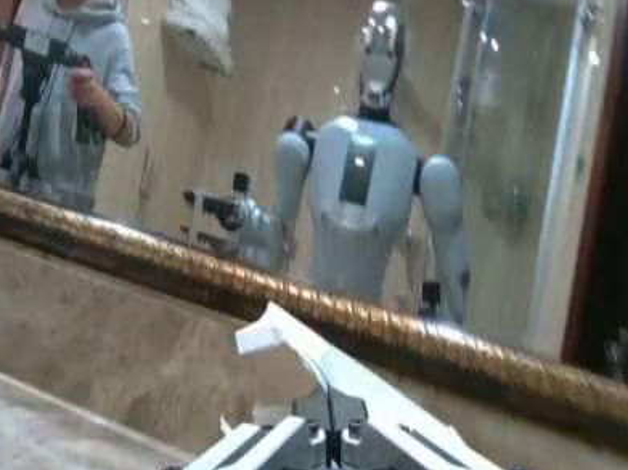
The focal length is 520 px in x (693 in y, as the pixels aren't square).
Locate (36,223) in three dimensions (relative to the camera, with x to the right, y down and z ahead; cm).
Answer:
(-35.6, -1.1, 65.2)

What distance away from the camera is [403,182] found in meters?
1.29

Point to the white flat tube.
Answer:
[320, 366]

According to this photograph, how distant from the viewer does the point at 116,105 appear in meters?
1.50

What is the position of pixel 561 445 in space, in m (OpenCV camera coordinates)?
(0.237, 0.152, 0.506)

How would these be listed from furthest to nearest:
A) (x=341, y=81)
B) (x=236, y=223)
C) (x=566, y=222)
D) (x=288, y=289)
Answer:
(x=341, y=81), (x=566, y=222), (x=236, y=223), (x=288, y=289)

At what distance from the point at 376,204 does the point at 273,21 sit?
158.8 centimetres

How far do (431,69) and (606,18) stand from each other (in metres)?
0.69

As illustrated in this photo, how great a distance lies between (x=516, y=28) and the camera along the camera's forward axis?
1995 mm

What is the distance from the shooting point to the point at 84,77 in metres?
1.40

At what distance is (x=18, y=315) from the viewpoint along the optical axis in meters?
0.66

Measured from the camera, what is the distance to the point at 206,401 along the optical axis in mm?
595

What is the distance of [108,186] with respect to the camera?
1.94m

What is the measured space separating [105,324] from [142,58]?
5.222 ft

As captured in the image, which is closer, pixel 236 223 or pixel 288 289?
pixel 288 289

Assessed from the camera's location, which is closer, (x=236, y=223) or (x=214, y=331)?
(x=214, y=331)

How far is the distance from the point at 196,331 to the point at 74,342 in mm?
167

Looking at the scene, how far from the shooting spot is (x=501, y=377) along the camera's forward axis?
50.9cm
